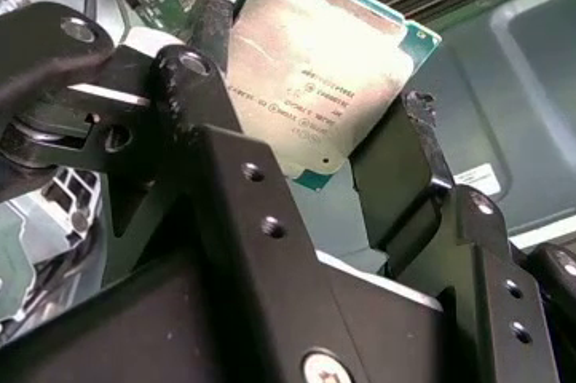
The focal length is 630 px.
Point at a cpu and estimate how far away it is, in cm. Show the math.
Pixel: (321, 88)
Opposite edges: (230, 32), (382, 115)
Size in pixels = sqrt((382 - 230)^2 + (115 - 32)^2) = 173 px
Physical size: about 4.2 cm
Depth = focal length * physical size / size in pixels = 630 * 4.2 / 173 = 15.3 cm
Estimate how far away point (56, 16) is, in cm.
10.5
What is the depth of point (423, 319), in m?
0.088
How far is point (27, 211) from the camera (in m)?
0.300
